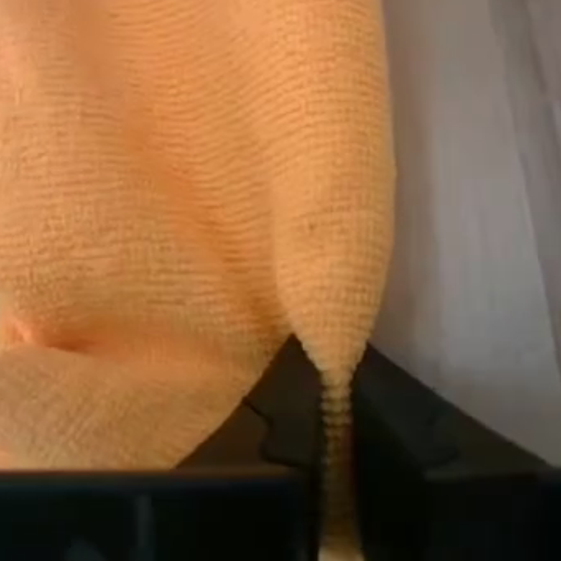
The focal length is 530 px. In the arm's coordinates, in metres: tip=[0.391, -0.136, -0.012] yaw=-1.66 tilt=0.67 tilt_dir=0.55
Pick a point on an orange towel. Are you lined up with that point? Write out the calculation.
Orange towel: at (181, 143)
Where the gripper would land if it went straight down: (328, 363)
Gap right in the picture ≈ -0.033 m
Gap up in the picture ≈ 0.050 m
Picture right, in the arm's axes = (cos(yaw), sin(yaw)) = (cos(-1.66), sin(-1.66)) = (-0.089, -0.996)
Picture up, in the arm's axes = (-sin(yaw), cos(yaw)) = (0.996, -0.089)
Move = gap right × picture right + gap up × picture up = -0.033 × (-0.089, -0.996) + 0.050 × (0.996, -0.089) = (0.053, 0.028) m
Goal = tip + move = (0.391, -0.136) + (0.053, 0.028) = (0.444, -0.108) m
Distance to move = √(0.053² + 0.028²) = 0.060 m
Lined up (within 0.02 m)? 0.060 ≥ 0.02, so no
